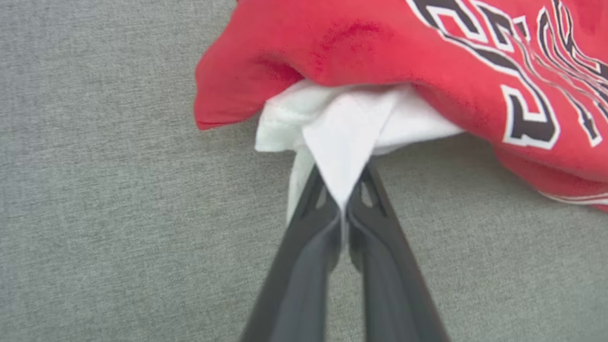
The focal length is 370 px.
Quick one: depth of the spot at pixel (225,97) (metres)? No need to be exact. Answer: 0.13 m
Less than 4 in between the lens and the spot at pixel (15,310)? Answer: nope
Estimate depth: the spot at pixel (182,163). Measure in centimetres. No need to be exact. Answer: 19 cm
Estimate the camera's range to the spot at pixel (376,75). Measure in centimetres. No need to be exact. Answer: 10 cm
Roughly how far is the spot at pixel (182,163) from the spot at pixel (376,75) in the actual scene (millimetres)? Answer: 120 mm
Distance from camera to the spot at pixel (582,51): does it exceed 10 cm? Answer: yep
